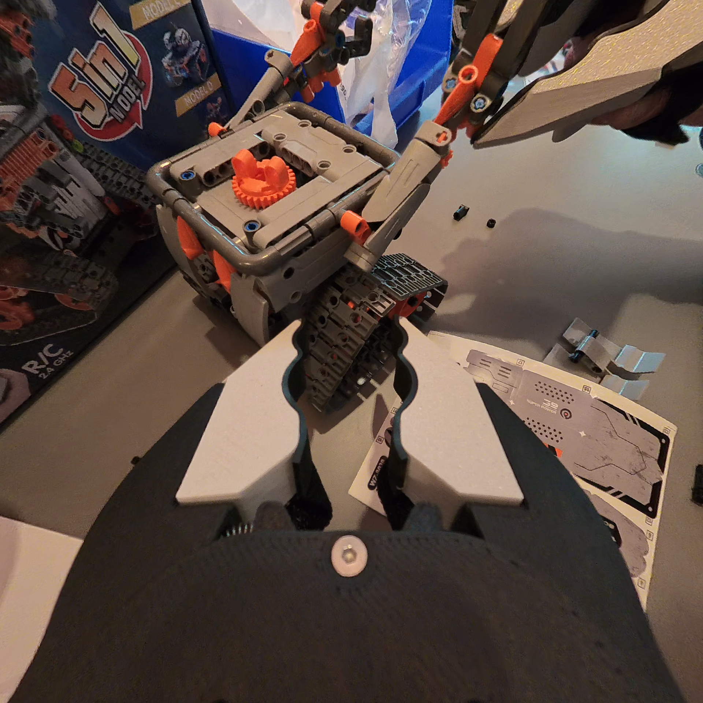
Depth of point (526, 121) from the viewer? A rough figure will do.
0.13 meters
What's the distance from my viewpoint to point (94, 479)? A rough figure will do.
0.18 meters
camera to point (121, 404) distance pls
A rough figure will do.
0.20 meters
